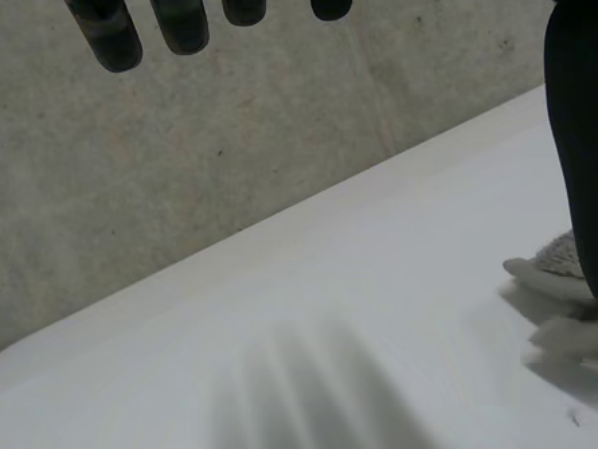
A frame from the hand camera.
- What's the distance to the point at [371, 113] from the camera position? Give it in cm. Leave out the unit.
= 69.2
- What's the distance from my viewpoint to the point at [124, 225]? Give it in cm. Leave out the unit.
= 65.5
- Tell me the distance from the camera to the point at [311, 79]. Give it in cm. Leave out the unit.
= 66.6
